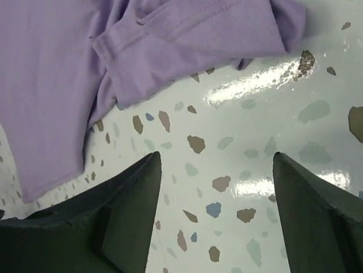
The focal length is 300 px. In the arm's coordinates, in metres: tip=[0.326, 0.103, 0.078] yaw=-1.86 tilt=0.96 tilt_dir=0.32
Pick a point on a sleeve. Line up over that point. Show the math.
Sleeve: pixel (198, 22)
Going straight down, the gripper lands at: (278, 141)
Offset right in the picture ≈ -0.040 m
Offset up in the picture ≈ 0.077 m
Picture right, in the arm's axes = (cos(yaw), sin(yaw)) = (cos(-1.86), sin(-1.86)) = (-0.285, -0.958)
Picture up, in the arm's axes = (-sin(yaw), cos(yaw)) = (0.958, -0.285)
Move = offset right * picture right + offset up * picture up = -0.040 * (-0.285, -0.958) + 0.077 * (0.958, -0.285) = (0.085, 0.016) m
Goal = tip + move = (0.326, 0.103) + (0.085, 0.016) = (0.411, 0.119) m
Length of the move = sqrt(0.085^2 + 0.016^2) = 0.086 m
Lined up before the move (within 0.02 m)? 0.086 >= 0.02, so no
